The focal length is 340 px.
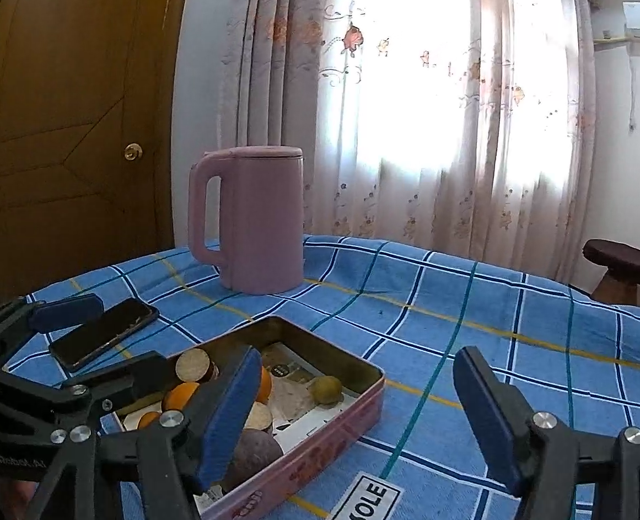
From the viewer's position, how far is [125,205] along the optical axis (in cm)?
100.5

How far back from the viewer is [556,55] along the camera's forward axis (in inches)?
55.31

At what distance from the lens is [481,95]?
123.0 cm

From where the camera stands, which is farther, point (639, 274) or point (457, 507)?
point (639, 274)

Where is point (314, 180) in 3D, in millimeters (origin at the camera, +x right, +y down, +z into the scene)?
(-21, -275, 1145)

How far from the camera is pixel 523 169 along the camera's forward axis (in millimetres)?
1557

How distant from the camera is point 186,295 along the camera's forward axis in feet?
1.58

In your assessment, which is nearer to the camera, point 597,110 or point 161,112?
point 161,112

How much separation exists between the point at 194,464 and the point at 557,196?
226.7 cm

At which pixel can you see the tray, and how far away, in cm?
[352,406], 23.1 cm

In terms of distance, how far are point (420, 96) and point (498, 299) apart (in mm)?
1072

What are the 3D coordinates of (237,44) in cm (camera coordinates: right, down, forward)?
(-27.1, -65.6, 86.4)

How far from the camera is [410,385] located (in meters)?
0.31

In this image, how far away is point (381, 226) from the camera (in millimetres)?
1355

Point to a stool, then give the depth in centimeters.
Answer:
(625,268), 133.0 centimeters

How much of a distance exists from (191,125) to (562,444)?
114.8 centimetres

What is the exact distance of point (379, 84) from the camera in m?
1.11

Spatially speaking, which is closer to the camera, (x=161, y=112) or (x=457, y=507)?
(x=457, y=507)

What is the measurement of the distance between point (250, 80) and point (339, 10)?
440 mm
